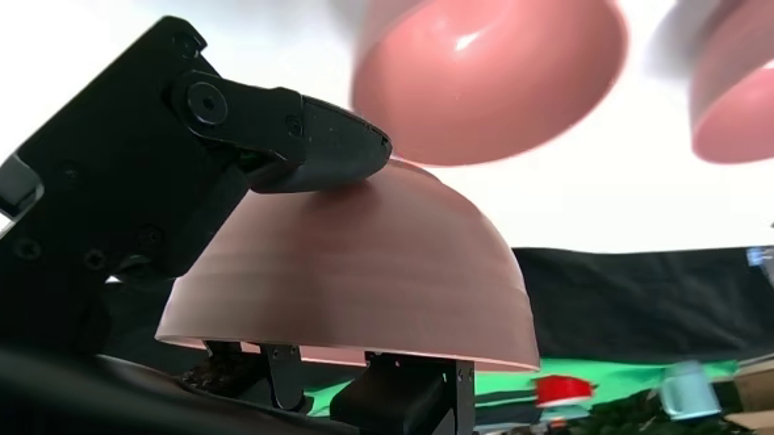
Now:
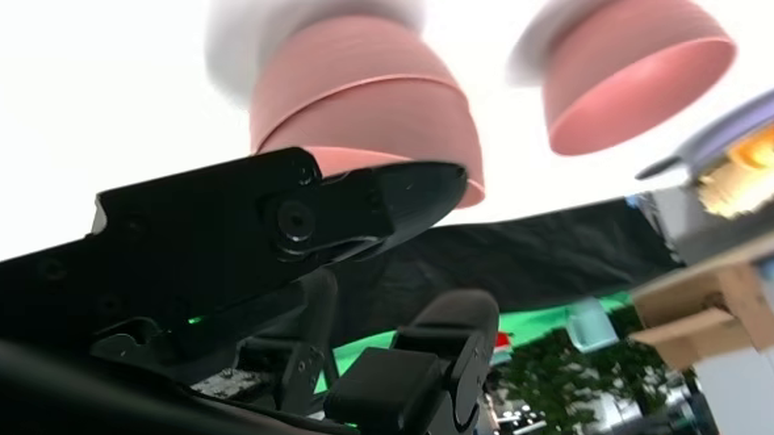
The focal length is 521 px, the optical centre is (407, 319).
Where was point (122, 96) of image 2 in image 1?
[211, 22]
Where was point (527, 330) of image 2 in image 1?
[615, 385]
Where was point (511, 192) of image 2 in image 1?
[622, 220]
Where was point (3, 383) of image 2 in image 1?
on the gripper
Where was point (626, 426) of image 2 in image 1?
out of view
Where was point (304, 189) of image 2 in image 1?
on the gripper
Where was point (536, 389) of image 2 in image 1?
out of view
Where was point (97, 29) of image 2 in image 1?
out of view
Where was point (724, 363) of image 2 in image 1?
out of view
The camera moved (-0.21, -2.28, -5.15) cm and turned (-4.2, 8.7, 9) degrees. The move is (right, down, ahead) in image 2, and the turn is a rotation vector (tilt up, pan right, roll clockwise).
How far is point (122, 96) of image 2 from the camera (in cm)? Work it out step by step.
In image 1: (211, 22)
Lens distortion: small
With the camera's turn undone = (211, 22) rotated by (4.2, -8.7, -9) degrees = (48, -12)
Disparity in y = -12 - 96 = -108 px
Pixels from centre = -12 - 319 = -331 px
Depth = (focal length × move down - pixels from centre × move ahead) / disparity = (521 × (-2.28) - (-331) × (-5.15)) / (-108) = (-1187.88 - 1704.65) / (-108) = -2892.53 / (-108) = 26.8 cm
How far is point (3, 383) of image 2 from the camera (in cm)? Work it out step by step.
In image 1: it moves with the camera, so can't triangulate
Depth by eye ≈ 5.4 cm
